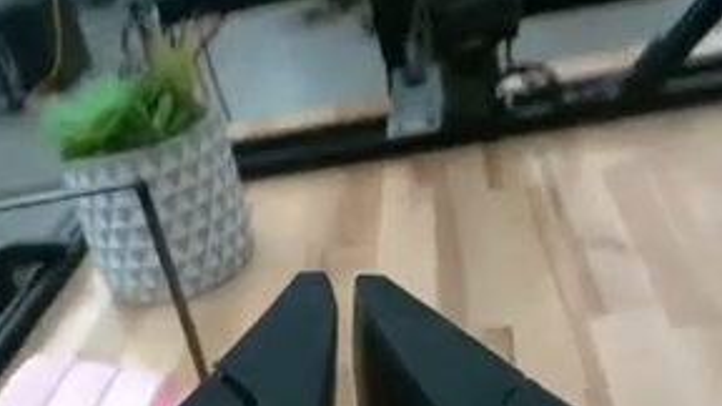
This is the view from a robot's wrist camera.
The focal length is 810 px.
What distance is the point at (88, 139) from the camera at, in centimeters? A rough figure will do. 60 centimeters.
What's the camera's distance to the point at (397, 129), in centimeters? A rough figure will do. 77 centimeters.
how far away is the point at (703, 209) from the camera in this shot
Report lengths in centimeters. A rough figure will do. 58 centimeters.
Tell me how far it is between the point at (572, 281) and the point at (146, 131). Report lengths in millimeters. 321 millimeters.
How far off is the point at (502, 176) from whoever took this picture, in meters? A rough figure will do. 0.69 meters.
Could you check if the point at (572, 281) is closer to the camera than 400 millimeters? No.
